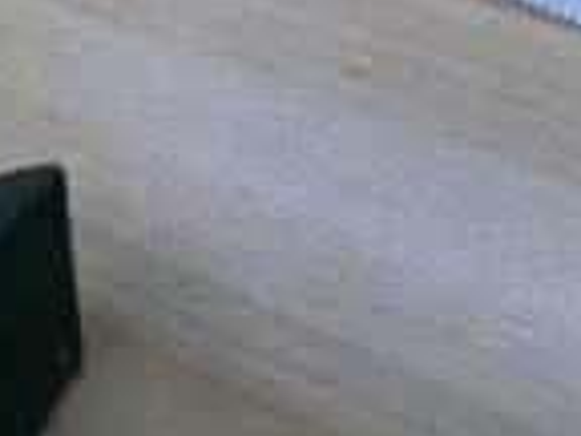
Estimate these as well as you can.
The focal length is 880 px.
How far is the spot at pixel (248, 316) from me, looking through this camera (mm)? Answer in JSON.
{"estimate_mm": 106}
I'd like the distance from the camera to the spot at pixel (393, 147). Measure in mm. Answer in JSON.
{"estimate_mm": 113}
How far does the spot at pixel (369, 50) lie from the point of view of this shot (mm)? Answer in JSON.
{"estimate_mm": 120}
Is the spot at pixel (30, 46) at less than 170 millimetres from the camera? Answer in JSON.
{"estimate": true}
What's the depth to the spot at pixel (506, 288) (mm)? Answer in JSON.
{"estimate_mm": 105}
